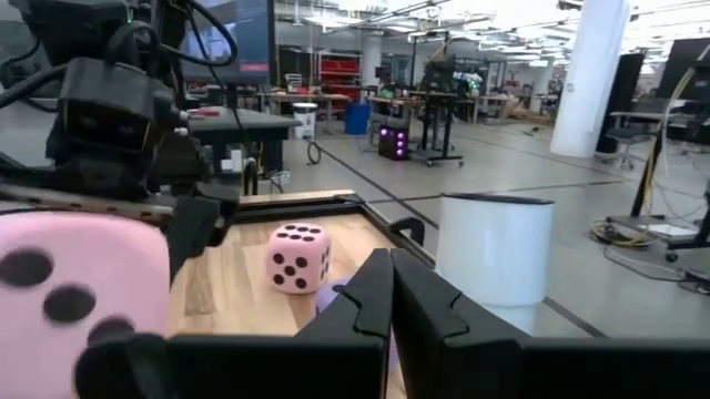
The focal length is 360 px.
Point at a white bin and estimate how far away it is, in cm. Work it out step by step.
Position in the image: (496, 226)
Opposite edges: (436, 256), (546, 267)
Size in pixels = √((546 − 436)² + (267 − 256)²) = 111 px
Actual size ≈ 9.9 cm
Depth = focal length × actual size / size in pixels = 360 × 9.9 / 111 = 32.1 cm
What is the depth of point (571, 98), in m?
4.79
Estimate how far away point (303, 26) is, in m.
5.52
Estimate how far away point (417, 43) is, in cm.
559.9
